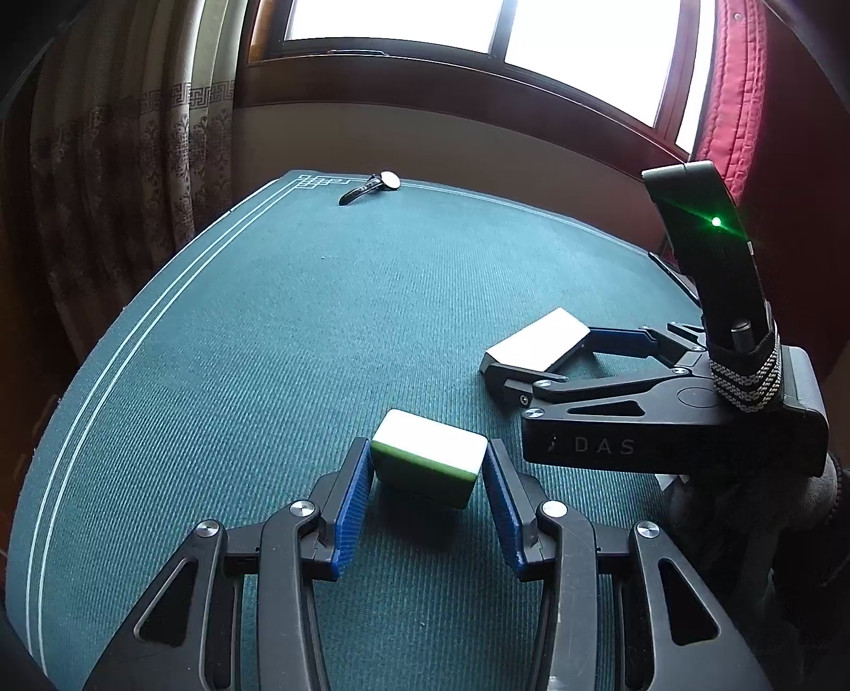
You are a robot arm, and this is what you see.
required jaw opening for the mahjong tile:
3.7 centimetres.
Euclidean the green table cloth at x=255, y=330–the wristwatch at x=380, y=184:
29.1 centimetres.
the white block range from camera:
19.0 centimetres.
